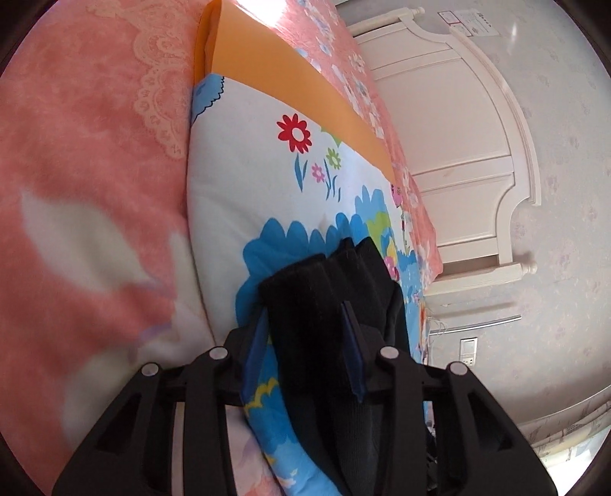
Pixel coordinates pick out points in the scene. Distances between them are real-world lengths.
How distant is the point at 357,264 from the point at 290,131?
0.12 m

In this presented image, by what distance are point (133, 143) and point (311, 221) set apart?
132mm

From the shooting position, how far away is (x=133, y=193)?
7.7cm

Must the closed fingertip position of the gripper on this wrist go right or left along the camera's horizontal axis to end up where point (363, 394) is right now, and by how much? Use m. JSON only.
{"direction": "right", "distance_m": 0.019}

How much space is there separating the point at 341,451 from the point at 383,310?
11.0cm

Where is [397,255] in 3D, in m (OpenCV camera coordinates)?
(0.187, 0.009, 0.448)

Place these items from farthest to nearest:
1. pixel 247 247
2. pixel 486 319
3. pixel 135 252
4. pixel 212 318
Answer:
1. pixel 486 319
2. pixel 247 247
3. pixel 212 318
4. pixel 135 252

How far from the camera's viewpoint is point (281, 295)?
12.5 cm

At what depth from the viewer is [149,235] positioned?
82 millimetres

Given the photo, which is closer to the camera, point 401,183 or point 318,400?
point 318,400

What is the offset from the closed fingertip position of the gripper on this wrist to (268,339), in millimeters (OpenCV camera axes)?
(-19, 12, -13)

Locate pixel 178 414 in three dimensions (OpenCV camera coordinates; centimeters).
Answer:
(-5.2, 6.7, 6.9)

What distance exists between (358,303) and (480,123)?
1071mm

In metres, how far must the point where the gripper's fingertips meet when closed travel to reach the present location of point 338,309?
0.02

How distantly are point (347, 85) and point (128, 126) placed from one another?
497mm

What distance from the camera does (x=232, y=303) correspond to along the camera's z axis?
10.8 cm

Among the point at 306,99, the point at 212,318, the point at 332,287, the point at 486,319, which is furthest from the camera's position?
the point at 486,319

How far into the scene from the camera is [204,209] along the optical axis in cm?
10.4

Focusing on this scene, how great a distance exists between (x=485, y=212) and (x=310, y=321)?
38.66 inches

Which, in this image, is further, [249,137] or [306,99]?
[306,99]

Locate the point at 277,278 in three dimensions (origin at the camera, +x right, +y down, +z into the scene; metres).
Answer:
(-0.015, 0.015, 0.126)

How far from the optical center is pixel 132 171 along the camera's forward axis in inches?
3.02

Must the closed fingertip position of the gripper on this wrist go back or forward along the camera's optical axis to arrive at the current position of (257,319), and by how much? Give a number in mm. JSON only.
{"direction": "back", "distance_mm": 27}

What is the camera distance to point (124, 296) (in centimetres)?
6.7

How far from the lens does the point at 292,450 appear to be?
0.11 metres

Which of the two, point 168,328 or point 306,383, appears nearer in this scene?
point 168,328

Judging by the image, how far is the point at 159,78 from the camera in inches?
3.34
